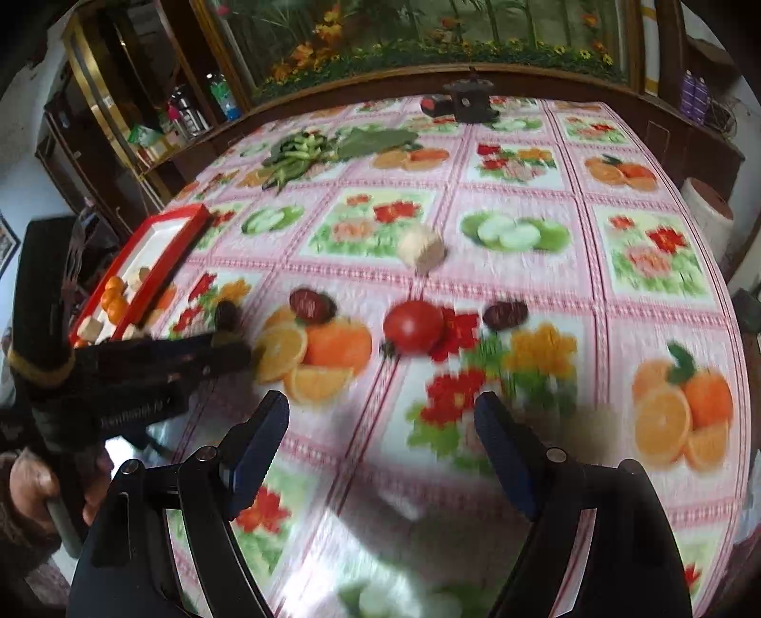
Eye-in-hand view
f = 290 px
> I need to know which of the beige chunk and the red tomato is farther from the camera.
beige chunk
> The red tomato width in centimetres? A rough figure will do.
3
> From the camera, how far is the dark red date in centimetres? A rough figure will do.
15
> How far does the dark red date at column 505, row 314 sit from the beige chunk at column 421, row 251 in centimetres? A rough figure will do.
6
